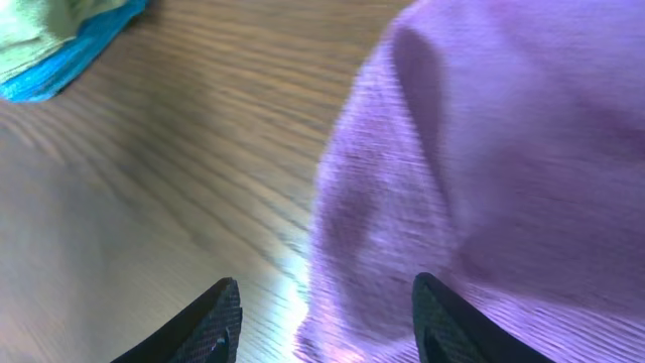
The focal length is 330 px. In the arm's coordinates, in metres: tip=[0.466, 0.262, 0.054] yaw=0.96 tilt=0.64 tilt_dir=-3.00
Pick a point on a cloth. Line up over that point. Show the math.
Cloth: pixel (482, 169)
Spot straight below the gripper: (375, 263)
Error right in the image ≈ 0.042 m
Error up in the image ≈ 0.041 m
Image right, in the arm's axes = (cos(yaw), sin(yaw)) = (cos(0.96), sin(0.96)) = (0.574, 0.819)
Image up, in the arm's axes = (-sin(yaw), cos(yaw)) = (-0.819, 0.574)
Move = error right × image right + error up × image up = 0.042 × (0.574, 0.819) + 0.041 × (-0.819, 0.574) = (-0.009, 0.058) m
Target = tip + move = (0.466, 0.262) + (-0.009, 0.058) = (0.457, 0.320) m
Distance to move = √((-0.009)² + 0.058²) = 0.059 m
Already lined up (within 0.02 m)? 0.059 ≥ 0.02, so no
